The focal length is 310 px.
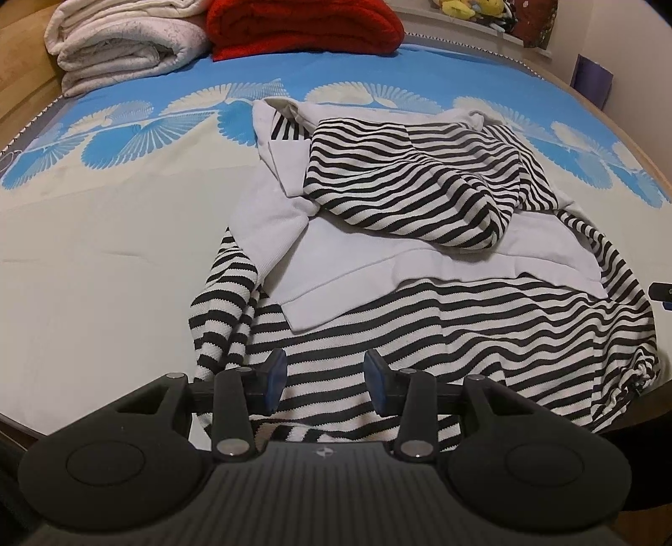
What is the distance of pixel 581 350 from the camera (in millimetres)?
206

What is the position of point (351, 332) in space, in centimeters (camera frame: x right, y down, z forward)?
(1.8, 3.8, 23.0)

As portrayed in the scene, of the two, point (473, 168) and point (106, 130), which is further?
point (106, 130)

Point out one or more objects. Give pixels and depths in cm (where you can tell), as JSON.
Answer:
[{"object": "red knitted blanket", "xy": [301, 29], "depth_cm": 65.8}, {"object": "folded white blanket", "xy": [121, 42]}, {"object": "bedcover", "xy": [105, 251], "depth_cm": 28.5}]

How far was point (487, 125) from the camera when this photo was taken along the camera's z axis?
408 mm

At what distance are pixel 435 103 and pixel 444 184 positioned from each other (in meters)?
0.39

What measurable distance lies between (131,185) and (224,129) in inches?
6.71

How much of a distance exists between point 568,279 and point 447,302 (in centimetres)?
16.1

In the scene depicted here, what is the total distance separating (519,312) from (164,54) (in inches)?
39.46

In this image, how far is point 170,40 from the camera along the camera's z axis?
0.58 m

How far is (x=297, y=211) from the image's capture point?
0.30 m

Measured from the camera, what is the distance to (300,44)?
0.70 m

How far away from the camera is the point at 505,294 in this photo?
0.25 metres

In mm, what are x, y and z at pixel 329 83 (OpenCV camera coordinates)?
(3, -410, 562)

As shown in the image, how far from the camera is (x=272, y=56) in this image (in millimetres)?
700

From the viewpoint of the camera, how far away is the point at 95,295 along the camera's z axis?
0.25 metres

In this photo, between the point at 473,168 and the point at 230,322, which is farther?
the point at 473,168

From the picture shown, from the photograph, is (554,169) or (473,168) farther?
(554,169)
